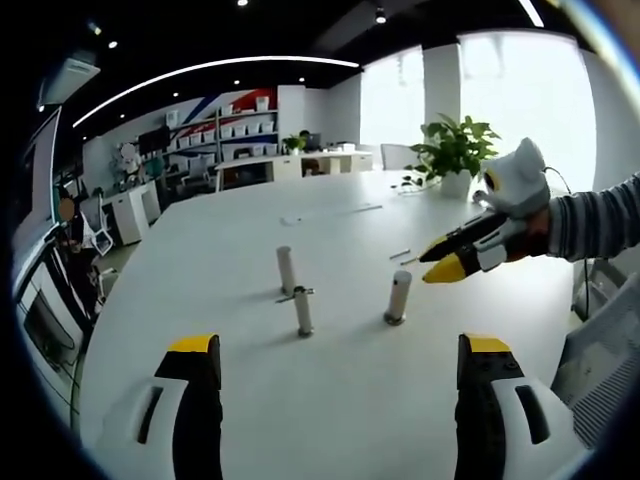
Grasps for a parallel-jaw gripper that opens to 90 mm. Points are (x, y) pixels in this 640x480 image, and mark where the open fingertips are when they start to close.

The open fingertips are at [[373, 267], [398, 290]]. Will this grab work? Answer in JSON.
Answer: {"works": false, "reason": "finger_hits_object"}

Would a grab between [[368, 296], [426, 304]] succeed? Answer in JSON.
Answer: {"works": true}

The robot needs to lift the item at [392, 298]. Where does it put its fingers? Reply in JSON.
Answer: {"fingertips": [[381, 292], [416, 301]]}

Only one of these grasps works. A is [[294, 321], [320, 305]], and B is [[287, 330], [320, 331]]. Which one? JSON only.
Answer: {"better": "A", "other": "misses"}

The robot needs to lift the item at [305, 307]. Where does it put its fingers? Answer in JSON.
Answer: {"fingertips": [[286, 304], [325, 319]]}

